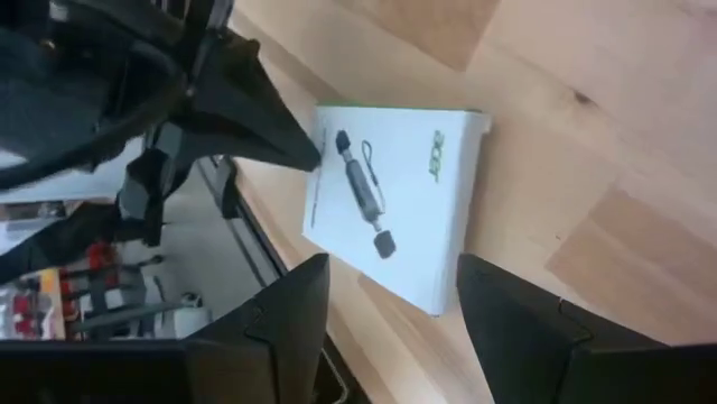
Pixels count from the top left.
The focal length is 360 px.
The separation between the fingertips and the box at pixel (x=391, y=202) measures 7.0cm.
